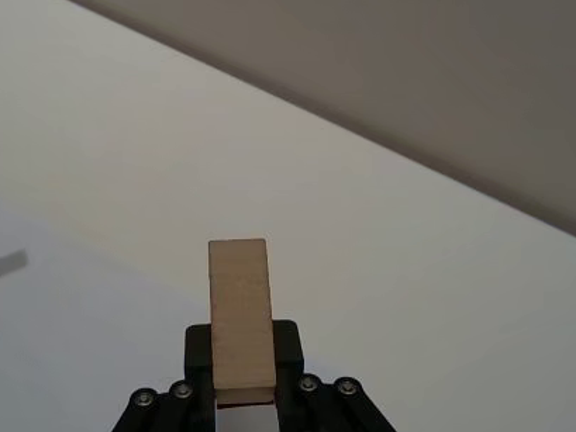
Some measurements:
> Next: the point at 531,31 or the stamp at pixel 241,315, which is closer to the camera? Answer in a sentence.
The stamp at pixel 241,315 is the nearer one.
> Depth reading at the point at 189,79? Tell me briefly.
Maybe 35.0 centimetres.
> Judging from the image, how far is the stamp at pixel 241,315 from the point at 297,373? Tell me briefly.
Somewhere around 2.4 centimetres.
